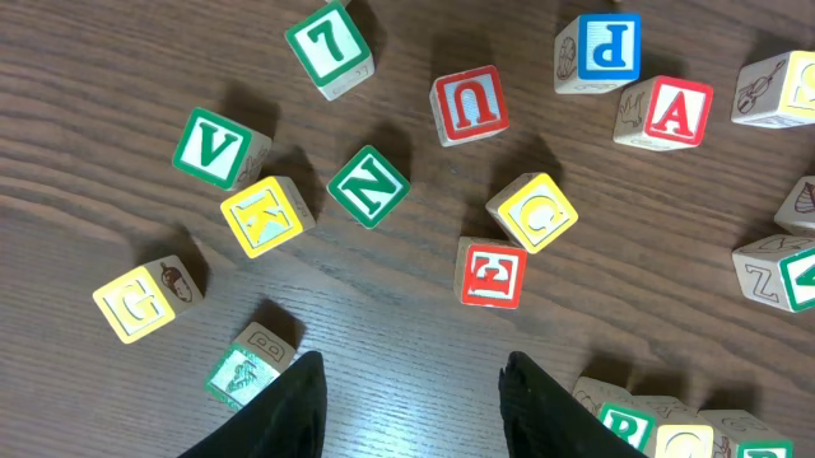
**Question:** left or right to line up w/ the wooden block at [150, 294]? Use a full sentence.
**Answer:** For alignment with the wooden block at [150, 294], the direction of travel is left.

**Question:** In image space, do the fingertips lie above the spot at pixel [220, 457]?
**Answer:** Yes.

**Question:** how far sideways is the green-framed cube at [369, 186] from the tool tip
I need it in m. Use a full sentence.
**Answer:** The side-to-side move that centers the gripper on the green-framed cube at [369, 186] is 0.018 m to the left.

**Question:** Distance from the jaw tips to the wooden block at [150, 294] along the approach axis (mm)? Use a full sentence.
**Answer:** Moving straight along its axis, the tool tip reaches the level of the wooden block at [150, 294] after 92 mm.

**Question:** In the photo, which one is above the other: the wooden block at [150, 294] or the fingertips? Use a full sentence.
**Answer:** The wooden block at [150, 294] appears above the fingertips in the photo.

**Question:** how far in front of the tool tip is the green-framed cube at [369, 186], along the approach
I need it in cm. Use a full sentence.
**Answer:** The approach depth from the fingertips to the green-framed cube at [369, 186] is about 11.2 cm.

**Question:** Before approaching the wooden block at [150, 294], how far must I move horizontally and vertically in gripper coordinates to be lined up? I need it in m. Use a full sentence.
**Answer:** The alignment correction needed for the wooden block at [150, 294] in the end effector's frame is 0.124 m to the left and 0.043 m down.

